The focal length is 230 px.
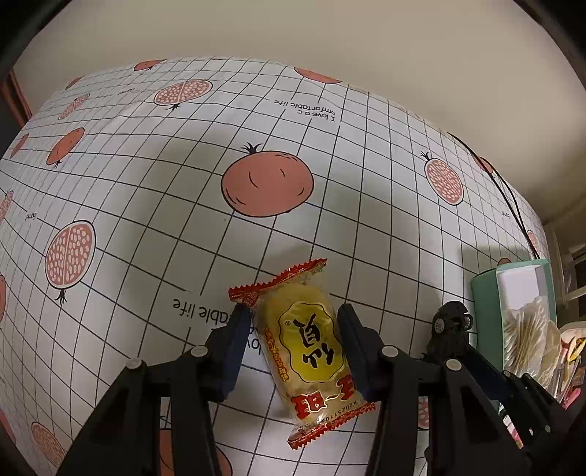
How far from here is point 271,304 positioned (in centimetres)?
10.9

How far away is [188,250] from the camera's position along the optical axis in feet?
0.449

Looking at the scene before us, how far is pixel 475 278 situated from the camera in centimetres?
15.7

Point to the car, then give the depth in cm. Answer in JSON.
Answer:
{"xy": [452, 325], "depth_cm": 12.1}

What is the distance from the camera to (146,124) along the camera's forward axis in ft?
0.564

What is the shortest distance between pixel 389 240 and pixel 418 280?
4.0 centimetres

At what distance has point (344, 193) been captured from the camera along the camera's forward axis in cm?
17.1

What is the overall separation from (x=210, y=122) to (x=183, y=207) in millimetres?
98

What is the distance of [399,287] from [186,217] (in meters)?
0.160

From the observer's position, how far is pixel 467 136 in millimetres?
266

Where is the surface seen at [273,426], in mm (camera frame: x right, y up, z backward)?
(-11, -106, -107)

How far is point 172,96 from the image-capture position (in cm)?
19.1

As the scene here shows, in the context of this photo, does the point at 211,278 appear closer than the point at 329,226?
Yes

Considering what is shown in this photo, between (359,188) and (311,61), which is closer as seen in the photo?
(359,188)

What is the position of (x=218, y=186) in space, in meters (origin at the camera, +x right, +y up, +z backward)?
(-0.055, 0.049, -0.157)

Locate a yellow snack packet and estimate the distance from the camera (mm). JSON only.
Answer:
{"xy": [307, 351], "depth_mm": 101}

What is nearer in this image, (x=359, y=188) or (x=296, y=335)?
(x=296, y=335)

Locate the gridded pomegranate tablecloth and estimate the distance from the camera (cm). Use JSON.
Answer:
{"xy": [146, 227], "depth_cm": 13.7}

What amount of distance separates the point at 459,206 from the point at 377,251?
0.139 meters

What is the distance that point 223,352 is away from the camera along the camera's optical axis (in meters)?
0.076
